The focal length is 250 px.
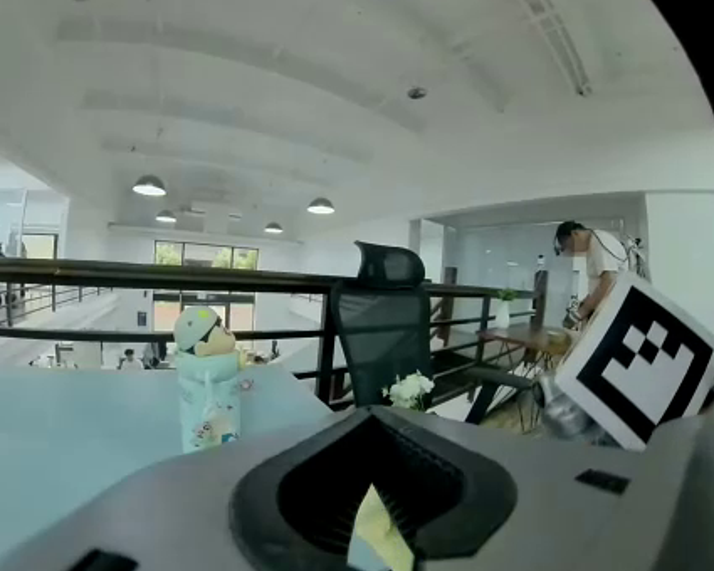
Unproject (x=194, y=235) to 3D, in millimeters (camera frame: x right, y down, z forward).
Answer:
(-3991, -1250, 5343)

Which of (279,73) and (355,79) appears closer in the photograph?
(279,73)

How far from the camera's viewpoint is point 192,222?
17.410ft

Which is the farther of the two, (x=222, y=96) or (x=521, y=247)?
(x=521, y=247)

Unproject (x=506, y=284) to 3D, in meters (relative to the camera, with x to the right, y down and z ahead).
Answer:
(2.648, -0.010, 4.280)

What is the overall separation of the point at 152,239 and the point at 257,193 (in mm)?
2902

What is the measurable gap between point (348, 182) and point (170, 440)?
6.352 meters

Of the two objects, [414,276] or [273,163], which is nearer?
[414,276]

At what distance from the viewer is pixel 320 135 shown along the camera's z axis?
4.181m

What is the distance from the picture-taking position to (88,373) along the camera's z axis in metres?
0.359

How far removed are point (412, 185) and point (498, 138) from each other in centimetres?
169.4

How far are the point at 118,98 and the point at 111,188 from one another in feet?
8.224

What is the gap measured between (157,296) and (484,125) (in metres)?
7.835

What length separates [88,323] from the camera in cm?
290.9

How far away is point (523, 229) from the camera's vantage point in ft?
13.334

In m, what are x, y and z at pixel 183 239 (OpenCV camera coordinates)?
(-4.221, -1.160, 5.232)

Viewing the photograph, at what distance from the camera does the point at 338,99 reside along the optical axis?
332.9cm

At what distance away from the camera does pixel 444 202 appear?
4035 millimetres

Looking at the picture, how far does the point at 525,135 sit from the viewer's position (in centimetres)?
290.5

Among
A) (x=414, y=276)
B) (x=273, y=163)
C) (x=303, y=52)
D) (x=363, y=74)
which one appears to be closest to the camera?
(x=414, y=276)

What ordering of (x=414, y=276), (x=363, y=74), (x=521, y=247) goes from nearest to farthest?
(x=414, y=276), (x=363, y=74), (x=521, y=247)

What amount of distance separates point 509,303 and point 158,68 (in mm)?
4678

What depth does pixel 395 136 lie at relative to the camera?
4340 millimetres
